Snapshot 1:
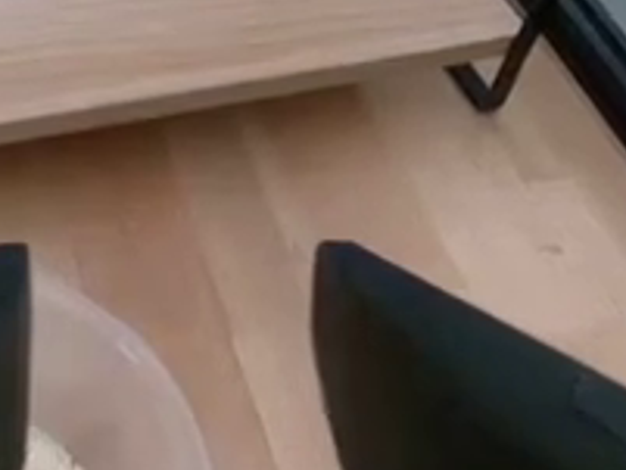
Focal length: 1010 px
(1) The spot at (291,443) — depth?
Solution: 353 millimeters.
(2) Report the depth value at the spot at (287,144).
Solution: 431 millimeters.
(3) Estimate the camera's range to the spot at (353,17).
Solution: 418 millimeters.
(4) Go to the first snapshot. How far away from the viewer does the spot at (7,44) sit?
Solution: 370 millimeters.
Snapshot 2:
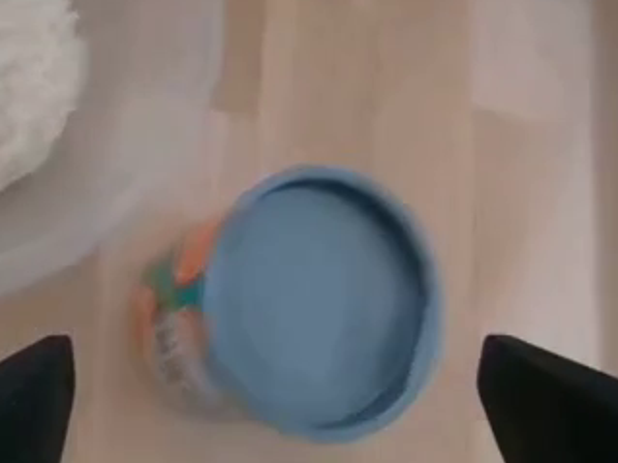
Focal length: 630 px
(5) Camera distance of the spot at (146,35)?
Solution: 200 millimeters.
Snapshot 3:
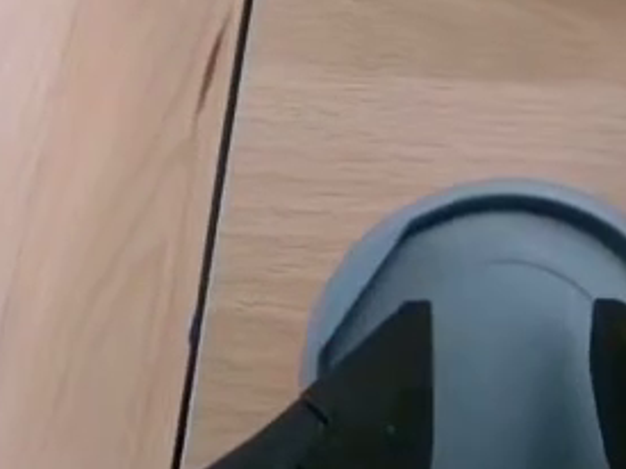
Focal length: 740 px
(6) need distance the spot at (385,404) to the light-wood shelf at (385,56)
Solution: 111 millimeters.
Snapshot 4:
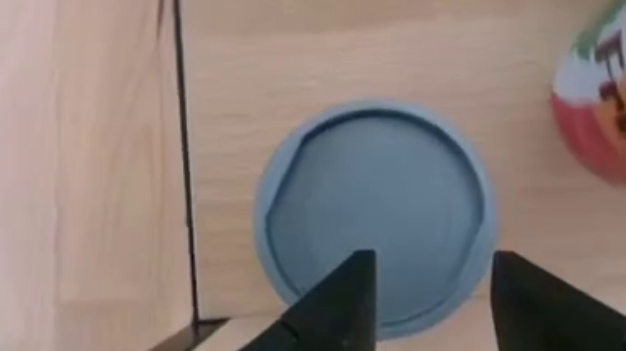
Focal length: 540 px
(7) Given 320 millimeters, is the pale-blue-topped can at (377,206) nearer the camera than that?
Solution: Yes.
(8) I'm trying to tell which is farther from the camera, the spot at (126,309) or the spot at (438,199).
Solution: The spot at (126,309).
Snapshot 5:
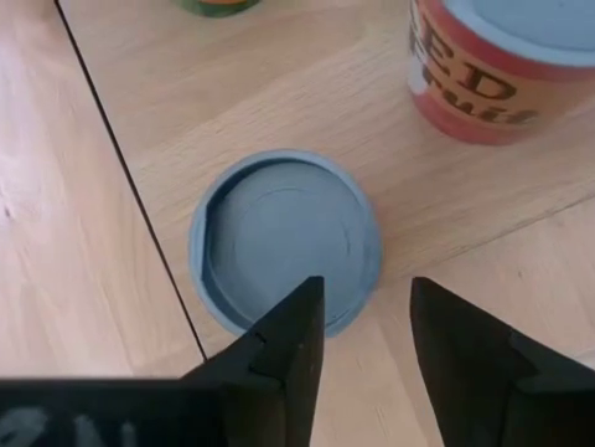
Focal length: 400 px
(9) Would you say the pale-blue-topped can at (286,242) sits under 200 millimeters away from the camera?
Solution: Yes.
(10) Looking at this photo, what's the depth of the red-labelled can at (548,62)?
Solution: 66 millimeters.
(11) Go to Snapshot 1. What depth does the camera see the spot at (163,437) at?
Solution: 294 millimeters.
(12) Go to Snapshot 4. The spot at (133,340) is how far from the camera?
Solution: 227 millimeters.
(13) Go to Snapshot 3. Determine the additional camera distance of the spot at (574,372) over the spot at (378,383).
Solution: 38 millimeters.
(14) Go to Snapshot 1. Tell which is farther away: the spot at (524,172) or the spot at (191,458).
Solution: The spot at (524,172).
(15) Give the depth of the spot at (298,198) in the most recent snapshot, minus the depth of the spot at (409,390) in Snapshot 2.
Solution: -25 millimeters.
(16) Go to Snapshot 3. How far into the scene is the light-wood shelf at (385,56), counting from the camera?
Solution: 168 millimeters.
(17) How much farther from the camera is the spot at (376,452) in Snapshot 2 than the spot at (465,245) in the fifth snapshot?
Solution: 64 millimeters.
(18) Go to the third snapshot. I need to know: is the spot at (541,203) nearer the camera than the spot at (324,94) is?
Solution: Yes.
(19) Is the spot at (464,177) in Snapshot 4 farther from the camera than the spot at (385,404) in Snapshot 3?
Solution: Yes.
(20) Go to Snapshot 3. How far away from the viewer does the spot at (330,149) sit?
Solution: 165 millimeters.
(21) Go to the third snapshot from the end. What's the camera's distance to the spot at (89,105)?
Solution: 228 millimeters.
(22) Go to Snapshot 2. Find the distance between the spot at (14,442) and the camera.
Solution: 80 millimeters.
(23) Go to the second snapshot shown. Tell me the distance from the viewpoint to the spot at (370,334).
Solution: 152 millimeters.
